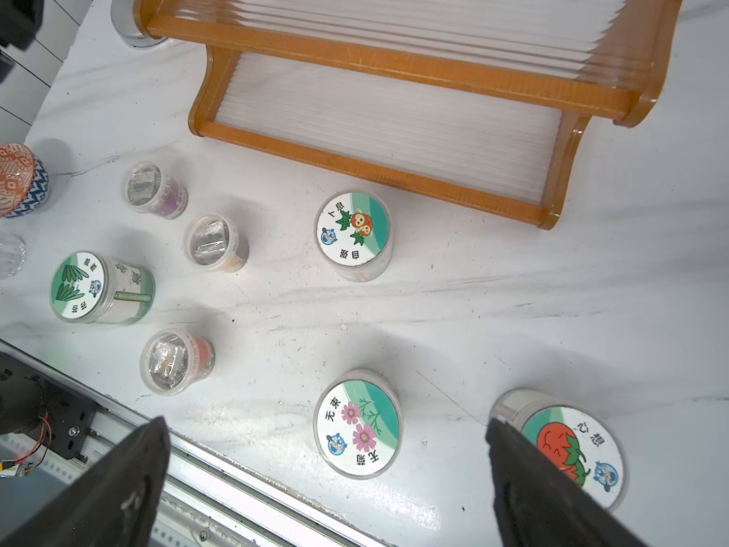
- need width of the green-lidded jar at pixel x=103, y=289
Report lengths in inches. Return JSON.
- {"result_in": 3.0}
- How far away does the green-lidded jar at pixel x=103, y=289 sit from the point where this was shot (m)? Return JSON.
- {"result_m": 0.403}
